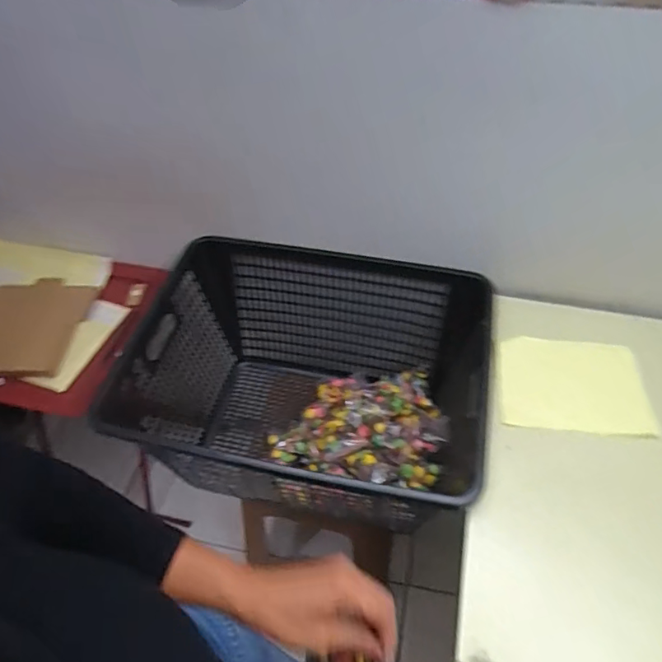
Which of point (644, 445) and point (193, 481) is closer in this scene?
point (644, 445)

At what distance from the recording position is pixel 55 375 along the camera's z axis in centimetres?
97.3

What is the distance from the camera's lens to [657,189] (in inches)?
32.36

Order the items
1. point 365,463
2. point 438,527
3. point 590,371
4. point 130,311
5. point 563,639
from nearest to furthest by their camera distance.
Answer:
point 563,639 → point 590,371 → point 365,463 → point 130,311 → point 438,527

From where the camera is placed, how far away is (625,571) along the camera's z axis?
0.690m

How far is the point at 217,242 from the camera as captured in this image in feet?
3.287

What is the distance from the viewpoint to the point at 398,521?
897 millimetres

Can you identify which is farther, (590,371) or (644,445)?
(590,371)

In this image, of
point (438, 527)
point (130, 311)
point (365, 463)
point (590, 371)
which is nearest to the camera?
point (590, 371)

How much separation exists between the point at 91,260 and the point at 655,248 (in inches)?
41.81

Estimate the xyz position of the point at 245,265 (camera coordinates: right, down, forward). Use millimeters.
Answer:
(-165, -126, 1021)

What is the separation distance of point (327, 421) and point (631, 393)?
0.513 meters

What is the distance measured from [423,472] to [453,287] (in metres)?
0.323

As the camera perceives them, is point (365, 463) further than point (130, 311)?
No

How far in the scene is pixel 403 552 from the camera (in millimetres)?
1297

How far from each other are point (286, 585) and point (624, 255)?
2.619 ft

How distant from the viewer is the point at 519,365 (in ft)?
2.723

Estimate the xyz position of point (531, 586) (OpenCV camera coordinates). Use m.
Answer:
(0.275, 0.351, 0.725)

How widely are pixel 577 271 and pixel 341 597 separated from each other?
0.763 metres

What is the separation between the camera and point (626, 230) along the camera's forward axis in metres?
0.883

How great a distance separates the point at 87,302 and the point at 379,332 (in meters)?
0.596

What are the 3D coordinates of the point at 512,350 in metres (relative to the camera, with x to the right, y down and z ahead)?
(0.290, 0.031, 0.845)

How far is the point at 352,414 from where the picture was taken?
100.9 cm
